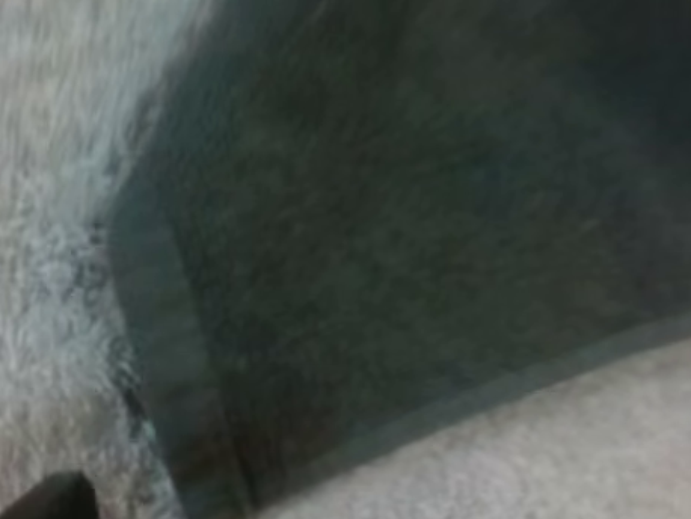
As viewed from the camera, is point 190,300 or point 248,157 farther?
point 190,300

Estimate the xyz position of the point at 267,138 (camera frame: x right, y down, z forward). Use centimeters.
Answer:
(-1.1, -1.8, 13.7)

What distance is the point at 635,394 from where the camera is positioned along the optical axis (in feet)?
0.868

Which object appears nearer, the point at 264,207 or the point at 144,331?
the point at 264,207

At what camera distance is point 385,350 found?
0.701 feet

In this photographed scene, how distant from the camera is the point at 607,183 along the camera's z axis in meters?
0.166

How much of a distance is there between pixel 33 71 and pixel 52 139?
0.014 meters

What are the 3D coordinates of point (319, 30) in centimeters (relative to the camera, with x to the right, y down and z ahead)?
(-0.4, -3.5, 14.3)

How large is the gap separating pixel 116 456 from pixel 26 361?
2.7cm

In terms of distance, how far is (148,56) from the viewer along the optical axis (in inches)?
8.10

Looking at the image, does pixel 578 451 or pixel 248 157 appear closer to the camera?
pixel 248 157

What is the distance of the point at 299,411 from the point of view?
21.0 centimetres

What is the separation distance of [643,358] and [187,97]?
0.151 meters

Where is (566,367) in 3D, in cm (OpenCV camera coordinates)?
(5.6, 2.7, 23.1)

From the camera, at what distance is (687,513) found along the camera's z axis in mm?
269

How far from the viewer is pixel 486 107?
0.507 ft

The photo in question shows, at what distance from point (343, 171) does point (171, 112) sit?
0.075 meters

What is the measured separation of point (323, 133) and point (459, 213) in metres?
0.027

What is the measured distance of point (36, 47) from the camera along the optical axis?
19.4cm

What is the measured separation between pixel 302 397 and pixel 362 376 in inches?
0.59

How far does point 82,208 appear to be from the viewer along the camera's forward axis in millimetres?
194
